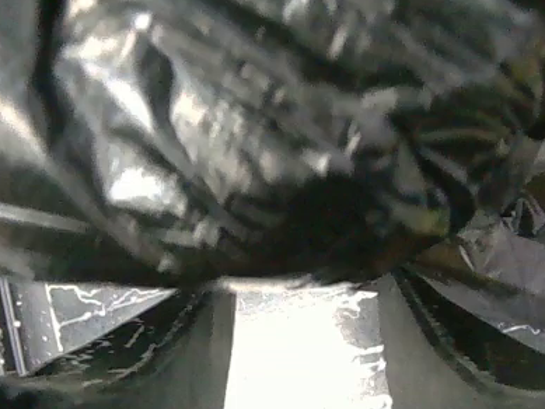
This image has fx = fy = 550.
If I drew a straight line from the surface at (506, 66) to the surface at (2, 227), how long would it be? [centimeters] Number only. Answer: 8.8
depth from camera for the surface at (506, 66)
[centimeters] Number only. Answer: 8.6
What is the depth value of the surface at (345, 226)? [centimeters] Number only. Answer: 9.3
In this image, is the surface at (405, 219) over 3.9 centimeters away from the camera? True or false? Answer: true
